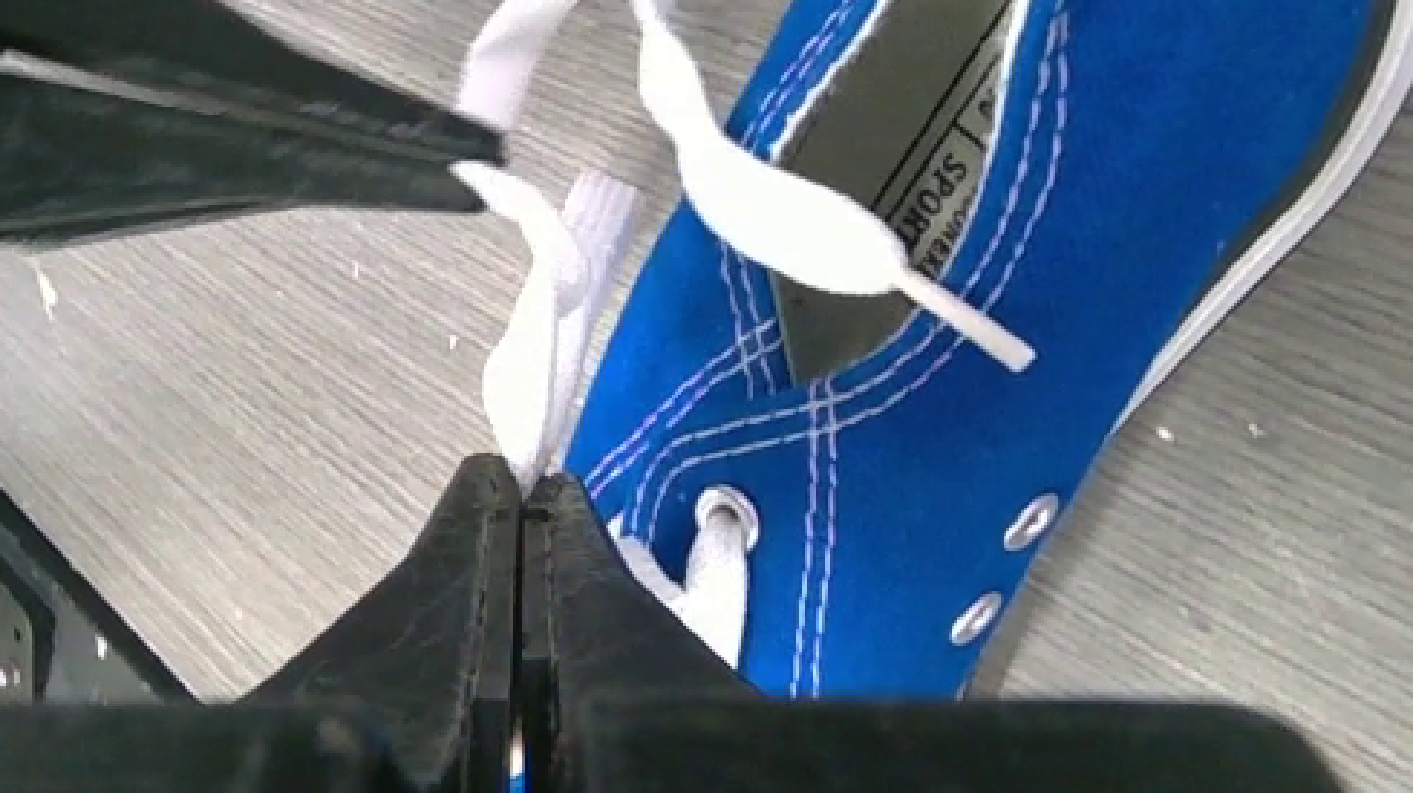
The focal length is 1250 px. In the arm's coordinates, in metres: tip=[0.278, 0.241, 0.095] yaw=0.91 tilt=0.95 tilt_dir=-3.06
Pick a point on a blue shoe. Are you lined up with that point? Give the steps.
Blue shoe: pixel (1088, 70)
Going straight down, the gripper lands at: (651, 437)
Gap right in the picture ≈ 0.056 m
Gap up in the picture ≈ 0.049 m
Picture right, in the arm's axes = (cos(yaw), sin(yaw)) = (cos(0.91), sin(0.91)) = (0.614, 0.790)
Picture up, in the arm's axes = (-sin(yaw), cos(yaw)) = (-0.790, 0.614)
Move = gap right × picture right + gap up × picture up = 0.056 × (0.614, 0.790) + 0.049 × (-0.790, 0.614) = (-0.004, 0.074) m
Goal = tip + move = (0.278, 0.241) + (-0.004, 0.074) = (0.274, 0.315) m
Length of the move = √((-0.004)² + 0.074²) = 0.074 m
Lined up (within 0.02 m)? 0.074 ≥ 0.02, so no
